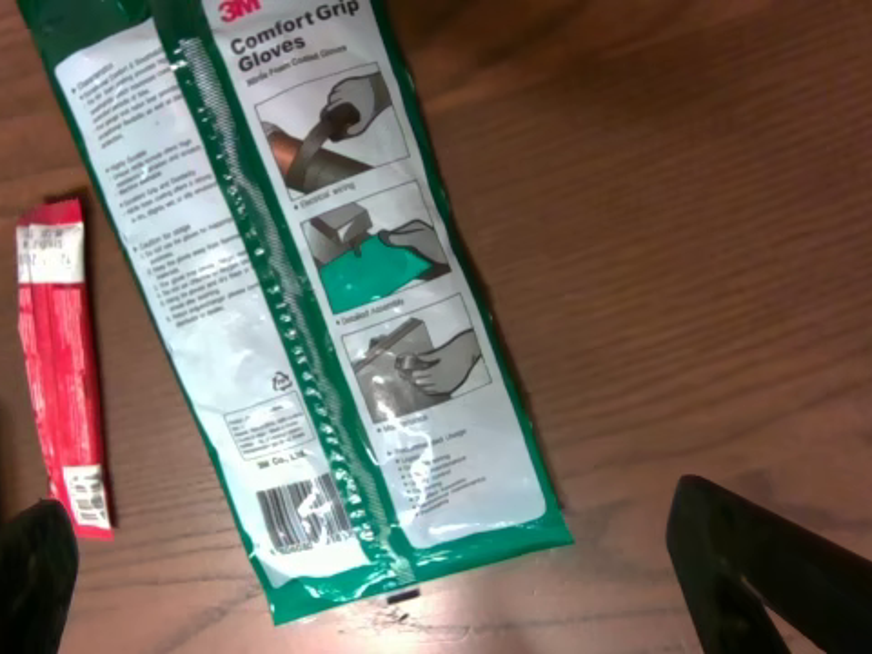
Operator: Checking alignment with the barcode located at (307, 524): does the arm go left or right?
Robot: It's left for the barcode located at (307, 524).
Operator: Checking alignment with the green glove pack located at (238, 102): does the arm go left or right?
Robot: It's left for the green glove pack located at (238, 102).
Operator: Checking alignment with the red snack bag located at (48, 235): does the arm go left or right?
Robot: It's left for the red snack bag located at (48, 235).
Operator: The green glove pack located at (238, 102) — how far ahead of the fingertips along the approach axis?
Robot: The green glove pack located at (238, 102) is 16.8 centimeters ahead.
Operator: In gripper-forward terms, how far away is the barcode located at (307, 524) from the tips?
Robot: About 12.4 centimeters.
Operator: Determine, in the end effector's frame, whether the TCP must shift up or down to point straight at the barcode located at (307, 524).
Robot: In the end effector's frame, the vertical direction toward the barcode located at (307, 524) is down.
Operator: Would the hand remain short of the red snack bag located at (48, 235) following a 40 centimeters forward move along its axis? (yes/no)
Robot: No.
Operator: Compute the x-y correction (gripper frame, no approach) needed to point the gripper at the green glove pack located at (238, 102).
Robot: In the gripper's frame, pointing the fingers straight at the green glove pack located at (238, 102) calls for a shift of 4.6 centimeters to the left and 5.5 centimeters up.
